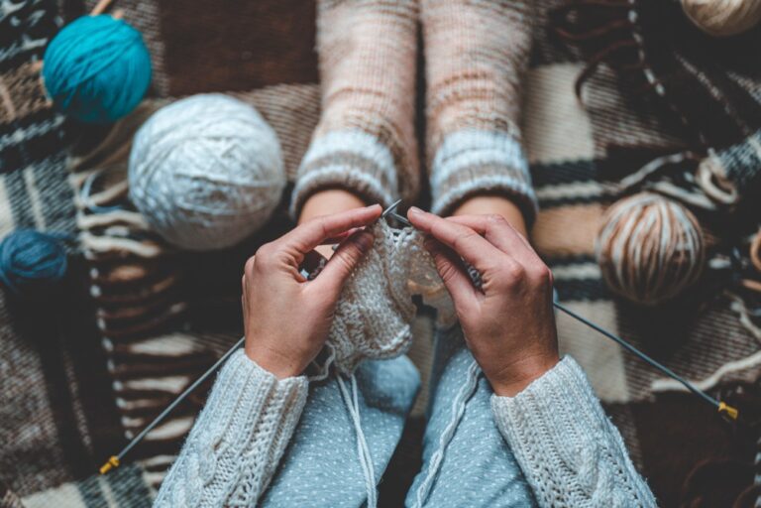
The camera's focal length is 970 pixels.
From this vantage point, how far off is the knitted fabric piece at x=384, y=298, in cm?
Approximately 76.8 cm.
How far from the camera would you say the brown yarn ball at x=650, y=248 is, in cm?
Approximately 83.3 cm.
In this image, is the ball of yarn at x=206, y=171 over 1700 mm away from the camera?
Nope.
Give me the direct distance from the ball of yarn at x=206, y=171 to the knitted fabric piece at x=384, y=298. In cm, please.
Approximately 18.7 cm.
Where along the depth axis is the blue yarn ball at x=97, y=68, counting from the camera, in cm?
Approximately 82.4 cm.
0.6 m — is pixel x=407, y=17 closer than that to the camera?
Nope.
